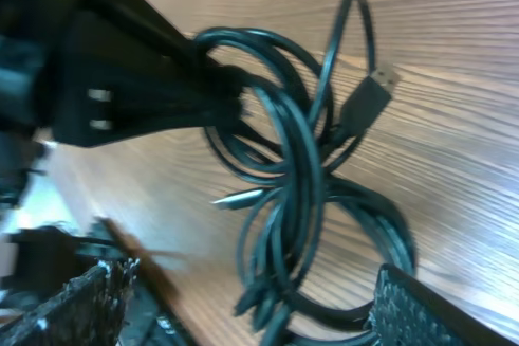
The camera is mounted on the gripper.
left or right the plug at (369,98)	right
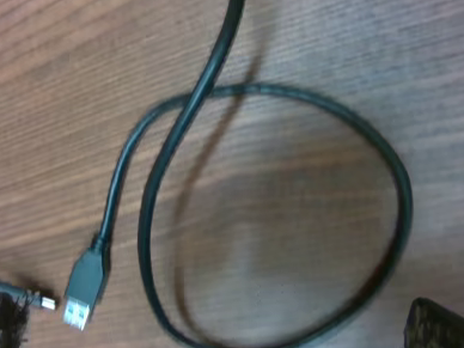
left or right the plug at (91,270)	left
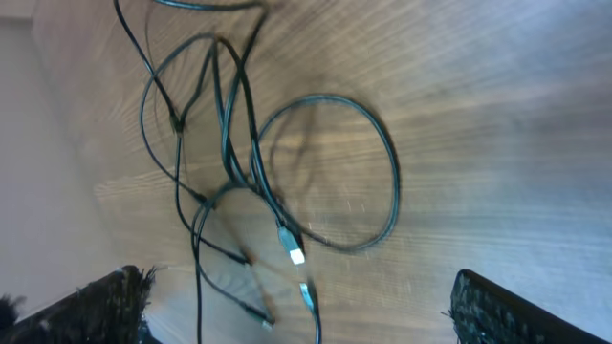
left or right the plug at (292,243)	left
